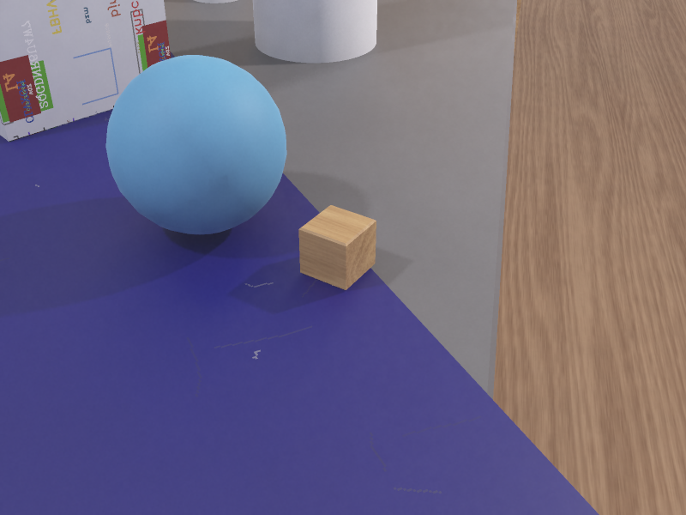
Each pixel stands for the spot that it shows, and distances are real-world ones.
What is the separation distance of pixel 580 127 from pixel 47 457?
1.970m

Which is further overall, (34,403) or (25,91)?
(25,91)

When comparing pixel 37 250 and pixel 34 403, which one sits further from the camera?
pixel 37 250

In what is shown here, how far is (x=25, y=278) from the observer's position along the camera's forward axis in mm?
288

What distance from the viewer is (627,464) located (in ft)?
3.665

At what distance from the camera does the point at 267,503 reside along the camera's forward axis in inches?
8.12

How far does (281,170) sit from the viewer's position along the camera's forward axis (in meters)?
0.299

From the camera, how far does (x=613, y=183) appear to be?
5.859ft

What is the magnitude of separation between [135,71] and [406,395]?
25.1 centimetres

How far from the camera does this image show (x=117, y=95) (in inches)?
16.05

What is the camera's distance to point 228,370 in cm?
24.8

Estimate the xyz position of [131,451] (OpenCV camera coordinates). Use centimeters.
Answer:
(-5.9, 5.4, 22.1)

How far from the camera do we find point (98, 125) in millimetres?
394

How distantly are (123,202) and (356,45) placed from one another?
0.658 ft

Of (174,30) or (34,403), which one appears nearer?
(34,403)

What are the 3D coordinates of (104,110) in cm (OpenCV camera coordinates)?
(-12.2, -7.5, 40.6)

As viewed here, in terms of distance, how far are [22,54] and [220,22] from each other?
0.617 ft
